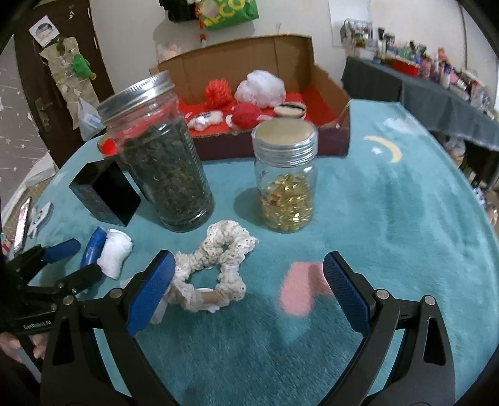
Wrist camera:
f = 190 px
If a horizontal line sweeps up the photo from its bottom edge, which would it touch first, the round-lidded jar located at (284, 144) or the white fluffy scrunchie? the white fluffy scrunchie
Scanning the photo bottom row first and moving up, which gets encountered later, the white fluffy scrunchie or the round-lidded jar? the round-lidded jar
